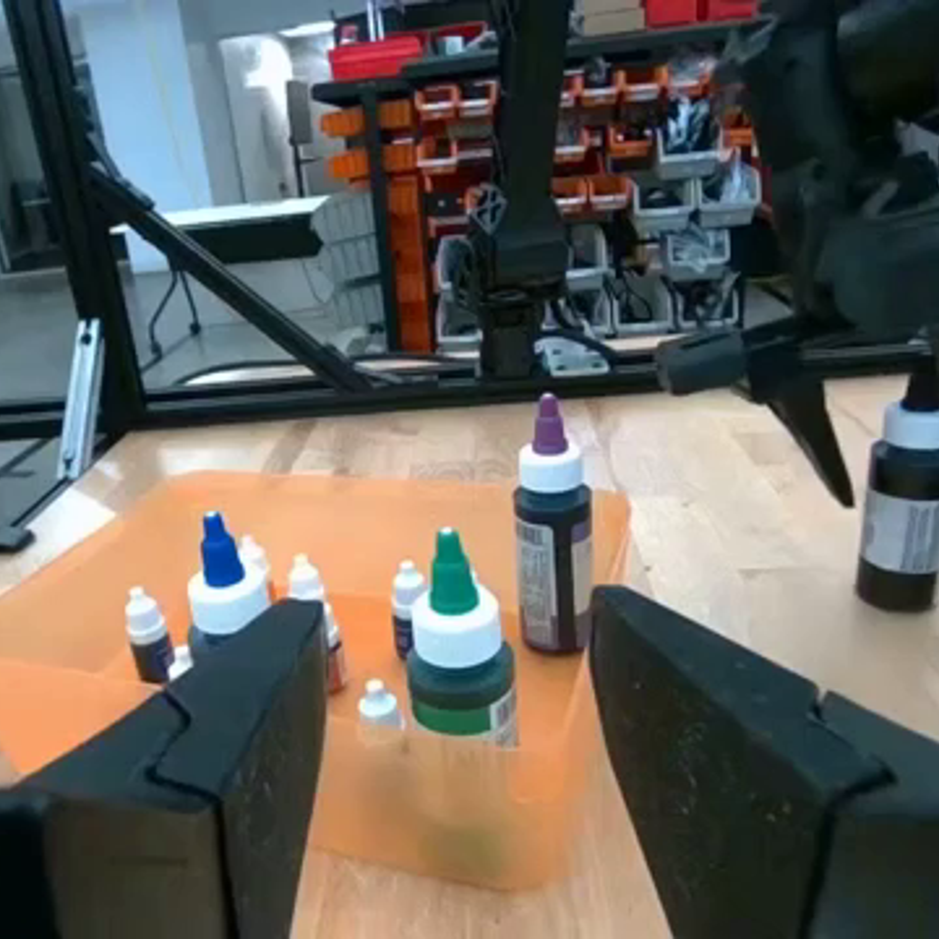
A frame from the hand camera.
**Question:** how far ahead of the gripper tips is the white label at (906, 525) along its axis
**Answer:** 10.0 inches

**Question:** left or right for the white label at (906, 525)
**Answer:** Right

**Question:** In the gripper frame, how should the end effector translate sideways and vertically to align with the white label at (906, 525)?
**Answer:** Right: 9.0 inches, down: 4.0 inches

